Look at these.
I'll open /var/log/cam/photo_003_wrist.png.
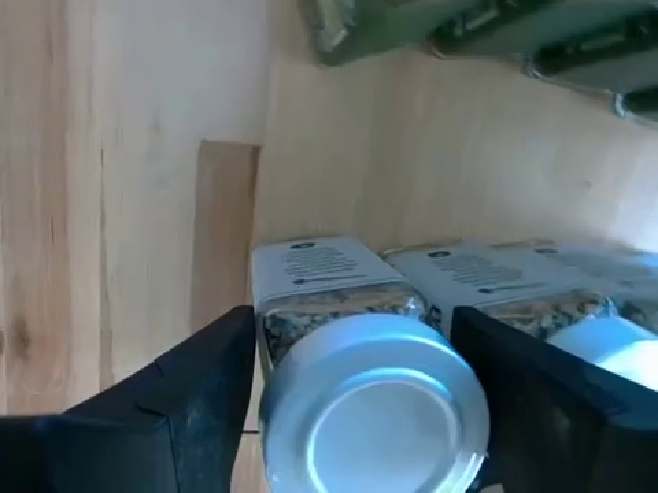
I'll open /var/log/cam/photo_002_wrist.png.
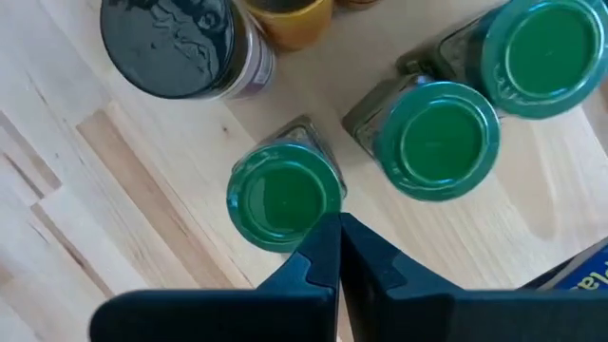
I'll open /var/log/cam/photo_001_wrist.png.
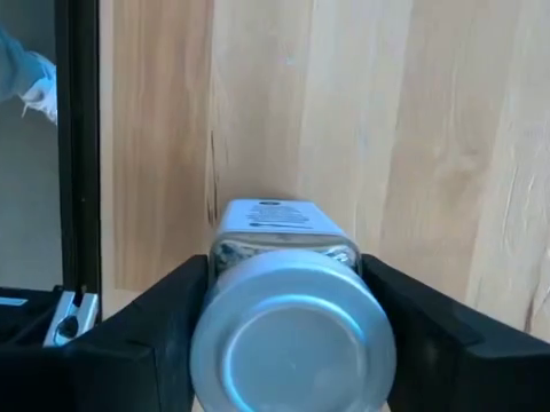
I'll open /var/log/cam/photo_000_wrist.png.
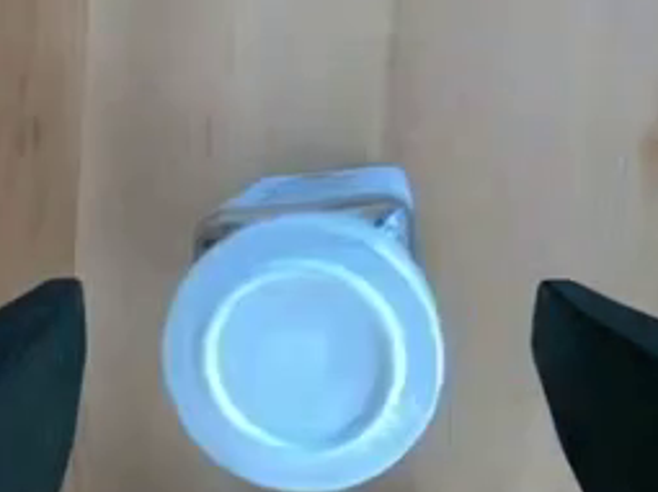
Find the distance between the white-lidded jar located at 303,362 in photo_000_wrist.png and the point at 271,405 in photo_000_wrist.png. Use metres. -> 0.009m
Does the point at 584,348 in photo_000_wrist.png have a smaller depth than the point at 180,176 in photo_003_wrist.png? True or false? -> True
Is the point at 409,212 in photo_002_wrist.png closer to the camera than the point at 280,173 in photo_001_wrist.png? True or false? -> False
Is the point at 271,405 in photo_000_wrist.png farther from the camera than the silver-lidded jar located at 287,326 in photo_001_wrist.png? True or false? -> True
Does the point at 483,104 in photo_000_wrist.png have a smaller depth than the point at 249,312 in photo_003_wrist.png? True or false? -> False
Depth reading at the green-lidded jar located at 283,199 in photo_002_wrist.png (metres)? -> 0.116m
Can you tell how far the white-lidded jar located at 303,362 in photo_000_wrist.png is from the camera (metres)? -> 0.131m
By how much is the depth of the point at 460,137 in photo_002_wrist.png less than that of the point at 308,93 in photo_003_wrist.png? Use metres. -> 0.060m
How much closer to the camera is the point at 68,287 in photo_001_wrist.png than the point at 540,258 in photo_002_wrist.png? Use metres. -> 0.056m
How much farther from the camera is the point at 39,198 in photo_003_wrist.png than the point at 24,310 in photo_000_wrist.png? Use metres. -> 0.107m
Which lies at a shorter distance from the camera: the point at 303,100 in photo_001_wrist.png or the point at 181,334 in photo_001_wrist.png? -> The point at 181,334 in photo_001_wrist.png
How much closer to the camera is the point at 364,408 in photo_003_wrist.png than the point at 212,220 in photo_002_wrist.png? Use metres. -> 0.203m
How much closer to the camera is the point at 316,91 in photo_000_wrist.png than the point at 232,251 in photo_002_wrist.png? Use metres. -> 0.057m
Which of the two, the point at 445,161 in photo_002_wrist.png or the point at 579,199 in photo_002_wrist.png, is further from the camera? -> The point at 579,199 in photo_002_wrist.png
